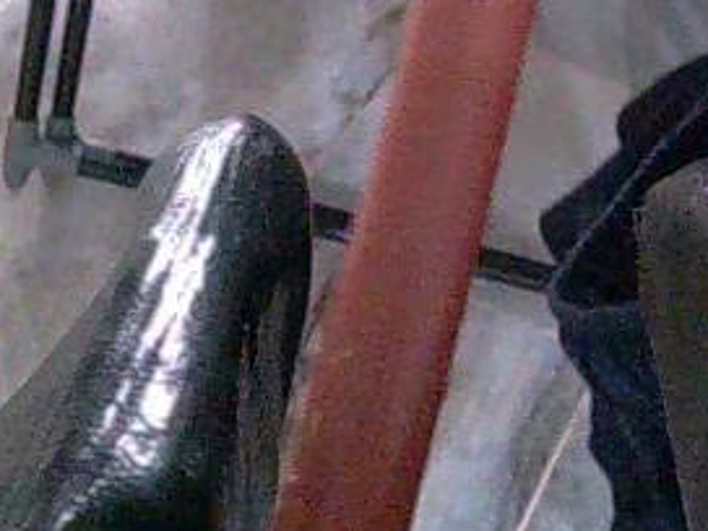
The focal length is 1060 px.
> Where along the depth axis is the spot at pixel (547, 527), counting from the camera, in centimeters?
approx. 83.6 cm
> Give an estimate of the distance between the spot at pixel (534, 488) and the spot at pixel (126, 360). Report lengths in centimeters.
approx. 81.5 cm
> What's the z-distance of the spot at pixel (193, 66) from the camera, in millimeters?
approx. 916 mm
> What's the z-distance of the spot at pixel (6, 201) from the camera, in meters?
approx. 0.819 m
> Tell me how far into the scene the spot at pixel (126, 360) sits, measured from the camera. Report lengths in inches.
approx. 2.6 in
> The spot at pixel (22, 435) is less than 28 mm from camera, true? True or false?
false
